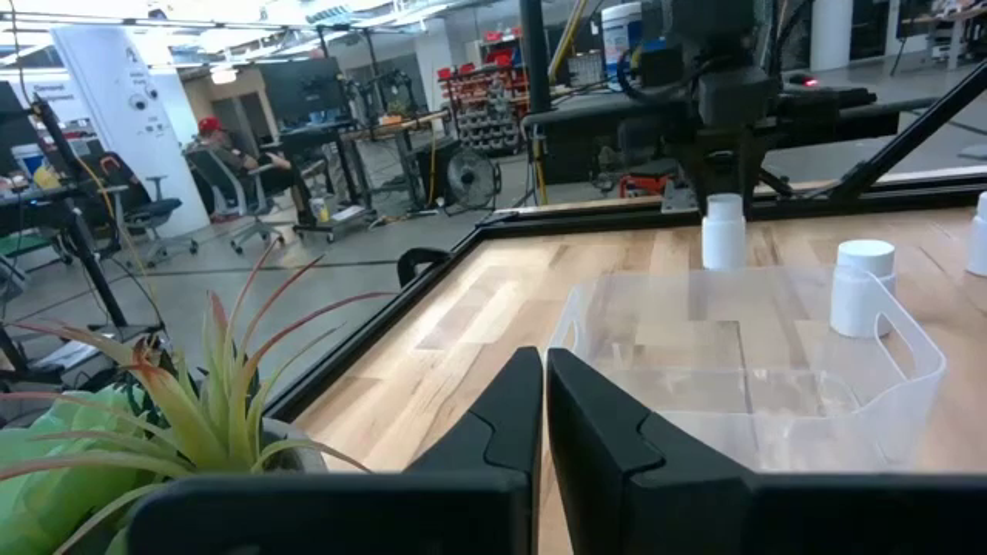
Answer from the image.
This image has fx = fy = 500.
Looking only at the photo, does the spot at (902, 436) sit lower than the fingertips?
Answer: Yes.
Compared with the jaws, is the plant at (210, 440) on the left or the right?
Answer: Left.
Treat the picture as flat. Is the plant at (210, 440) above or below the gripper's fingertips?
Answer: Below.
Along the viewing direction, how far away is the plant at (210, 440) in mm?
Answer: ~144 mm.
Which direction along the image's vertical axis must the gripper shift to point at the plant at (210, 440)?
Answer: Down.
